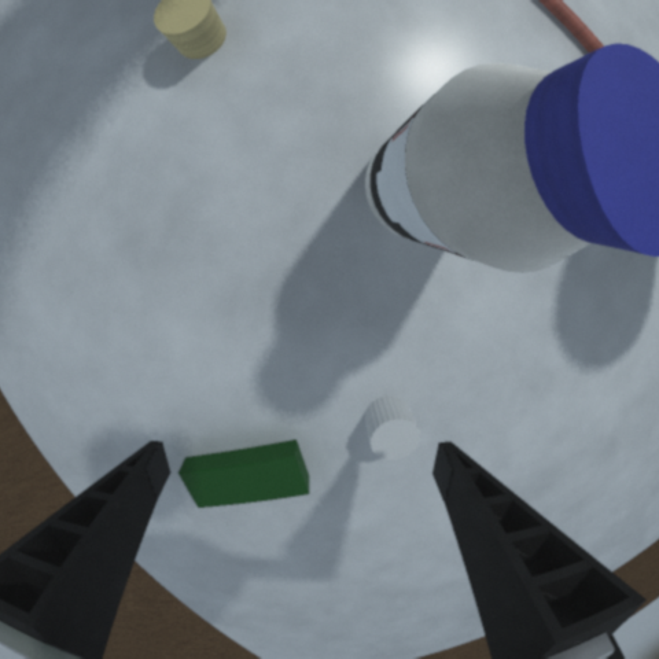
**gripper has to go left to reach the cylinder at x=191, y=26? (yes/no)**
Yes

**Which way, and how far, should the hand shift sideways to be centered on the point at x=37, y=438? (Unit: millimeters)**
188 left

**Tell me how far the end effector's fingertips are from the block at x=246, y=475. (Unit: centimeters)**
7.2

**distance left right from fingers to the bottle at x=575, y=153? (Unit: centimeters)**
3.7 right

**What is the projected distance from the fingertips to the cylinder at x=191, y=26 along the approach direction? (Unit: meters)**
0.034

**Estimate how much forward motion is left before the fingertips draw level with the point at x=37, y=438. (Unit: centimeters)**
6.3

